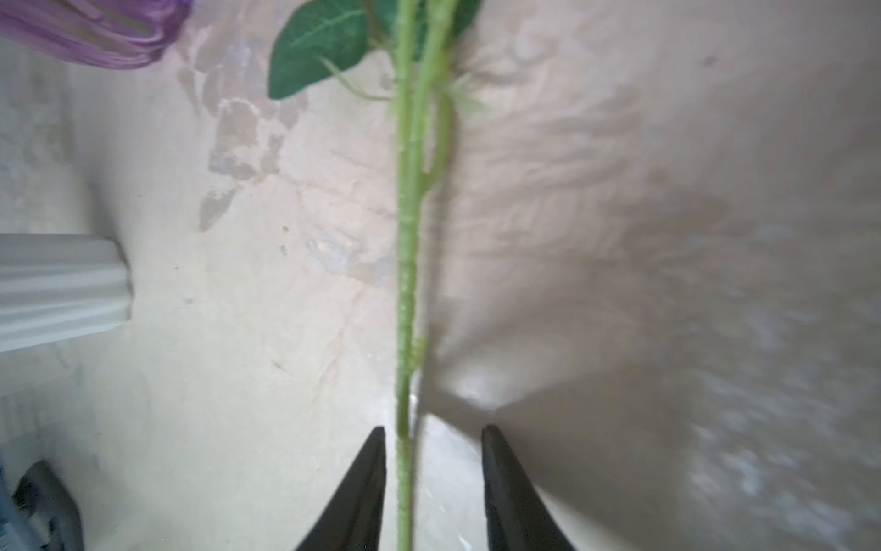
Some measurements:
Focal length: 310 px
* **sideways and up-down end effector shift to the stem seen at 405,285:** Left by 11 millimeters; up by 38 millimeters.
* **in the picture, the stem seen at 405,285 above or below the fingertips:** Above.
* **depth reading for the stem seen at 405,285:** 103 millimeters.
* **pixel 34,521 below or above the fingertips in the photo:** Below.
